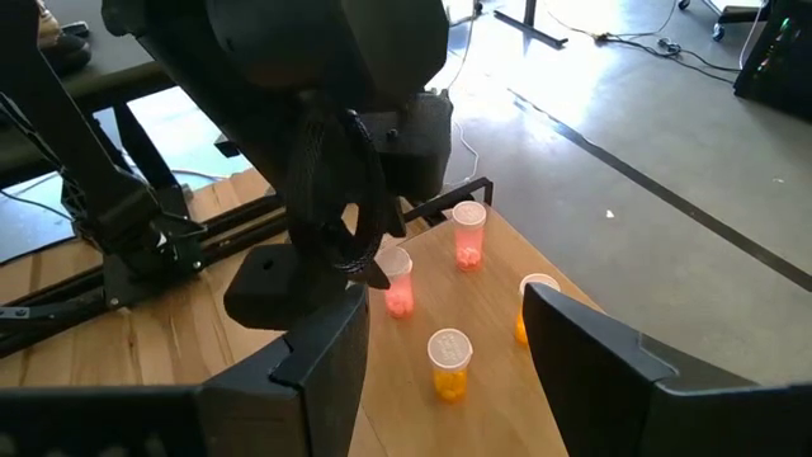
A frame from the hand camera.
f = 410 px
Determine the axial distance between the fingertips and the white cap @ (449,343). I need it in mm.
115
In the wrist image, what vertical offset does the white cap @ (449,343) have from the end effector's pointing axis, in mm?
down 98
